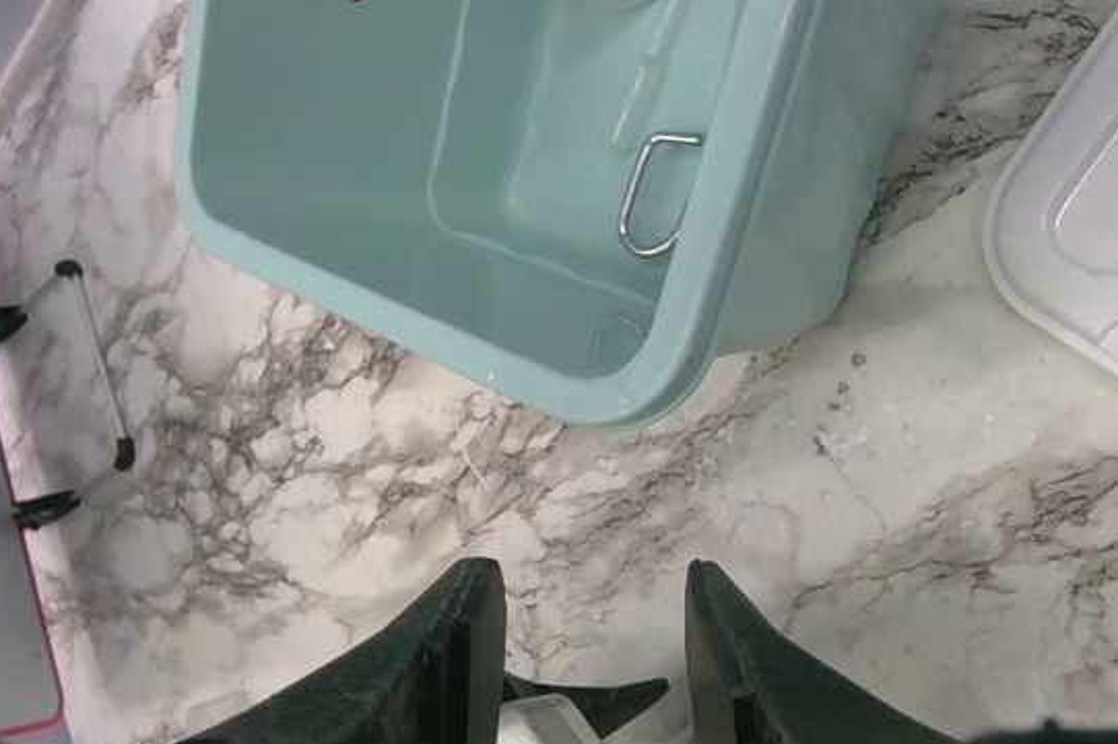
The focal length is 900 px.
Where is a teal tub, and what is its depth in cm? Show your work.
Pixel: (322, 155)
Opposite edges: (178, 197), (871, 197)
Size in the image = 871 - 178 = 693 px
True size: about 23.0 cm
Depth = focal length * true size / size in the image = 900 * 23.0 / 693 = 29.9 cm
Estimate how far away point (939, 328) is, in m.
0.31
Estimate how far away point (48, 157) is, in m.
0.64
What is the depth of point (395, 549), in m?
0.48
